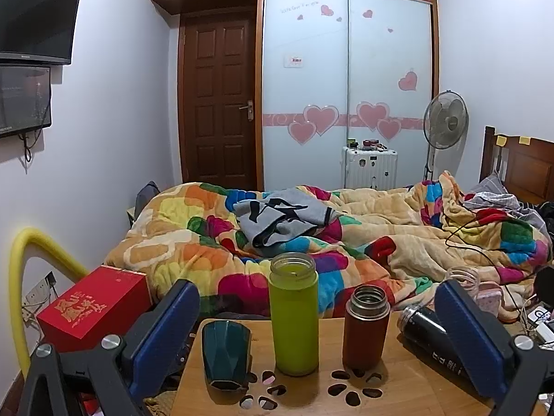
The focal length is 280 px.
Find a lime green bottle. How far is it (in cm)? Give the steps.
Location: (293, 313)
Endpoints: (270, 315), (318, 314)
Size in pixels = sqrt((318 - 270)^2 + (315 - 314)^2) = 48 px
Real size: about 5.9 cm
Distance = focal length * real size / size in pixels = 280 * 5.9 / 48 = 34.4 cm
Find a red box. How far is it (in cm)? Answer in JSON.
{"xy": [92, 309], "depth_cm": 39.8}
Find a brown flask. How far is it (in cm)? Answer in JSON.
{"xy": [365, 327], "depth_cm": 33.2}
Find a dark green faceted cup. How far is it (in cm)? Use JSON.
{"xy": [225, 354], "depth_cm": 31.6}
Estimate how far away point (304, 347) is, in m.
0.34
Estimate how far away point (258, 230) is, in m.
0.89
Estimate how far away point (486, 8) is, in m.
1.34
